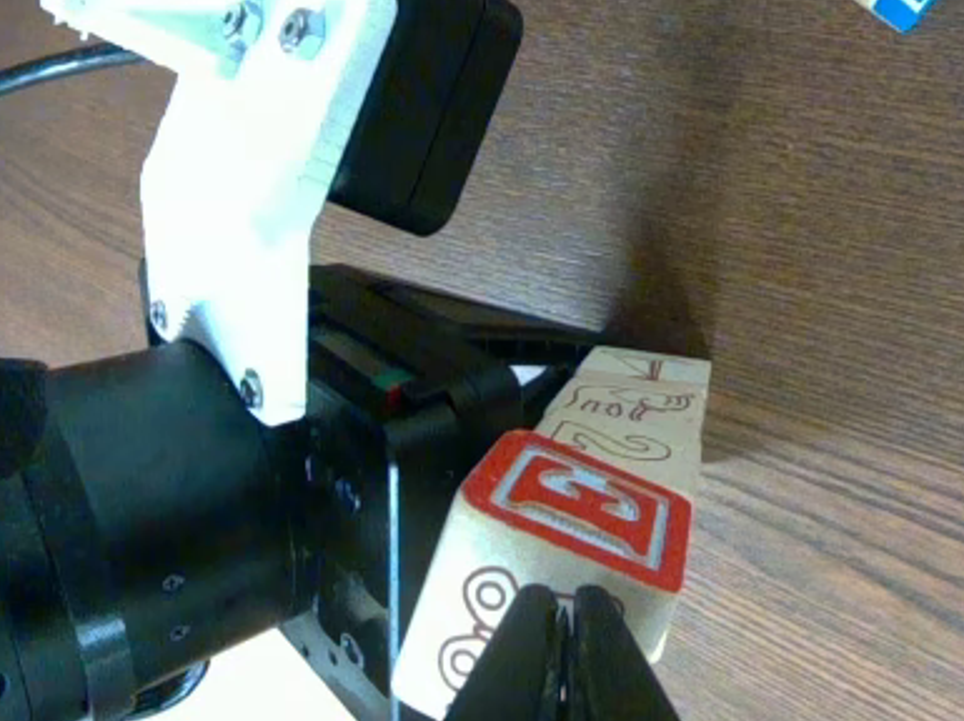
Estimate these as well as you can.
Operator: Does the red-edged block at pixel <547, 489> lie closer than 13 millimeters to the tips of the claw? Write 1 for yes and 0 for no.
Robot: 0
